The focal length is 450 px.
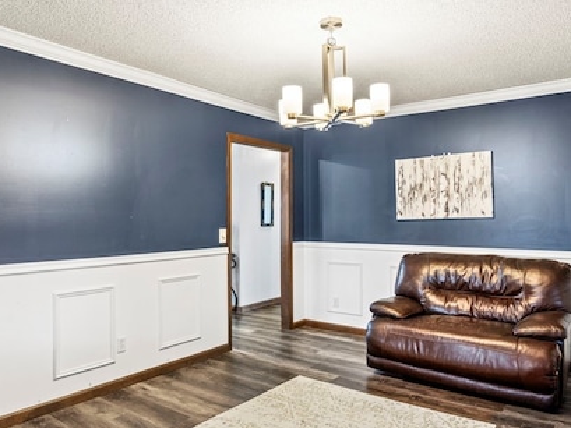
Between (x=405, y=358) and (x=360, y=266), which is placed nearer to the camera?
(x=405, y=358)

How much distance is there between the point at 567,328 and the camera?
10.3 feet

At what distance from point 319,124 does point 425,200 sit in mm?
2121

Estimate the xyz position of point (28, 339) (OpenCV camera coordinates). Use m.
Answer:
(-1.72, 0.85, 3.06)

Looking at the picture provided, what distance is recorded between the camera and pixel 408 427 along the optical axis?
2803mm

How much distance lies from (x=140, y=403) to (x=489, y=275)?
3.05 m

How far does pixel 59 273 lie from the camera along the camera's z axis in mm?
3242

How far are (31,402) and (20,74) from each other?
222 centimetres

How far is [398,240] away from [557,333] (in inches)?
82.4

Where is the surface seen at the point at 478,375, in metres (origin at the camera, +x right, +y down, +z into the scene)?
(1.40, 1.18, 3.22)

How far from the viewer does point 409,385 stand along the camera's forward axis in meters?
3.54

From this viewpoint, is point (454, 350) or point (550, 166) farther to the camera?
point (550, 166)

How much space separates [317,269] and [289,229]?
0.63 metres

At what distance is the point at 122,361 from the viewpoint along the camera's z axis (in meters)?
3.63

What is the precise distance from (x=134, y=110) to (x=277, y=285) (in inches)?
157

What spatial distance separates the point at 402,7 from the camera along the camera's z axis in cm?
256

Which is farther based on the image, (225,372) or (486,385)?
(225,372)

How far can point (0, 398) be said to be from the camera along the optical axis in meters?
2.92

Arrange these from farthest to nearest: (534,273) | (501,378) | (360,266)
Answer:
(360,266)
(534,273)
(501,378)

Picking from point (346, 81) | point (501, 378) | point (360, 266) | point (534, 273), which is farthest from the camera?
point (360, 266)

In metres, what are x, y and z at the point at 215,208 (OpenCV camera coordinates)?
(-0.69, -0.05, 4.50)

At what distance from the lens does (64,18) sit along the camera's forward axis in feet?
9.18

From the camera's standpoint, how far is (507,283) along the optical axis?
12.5 feet
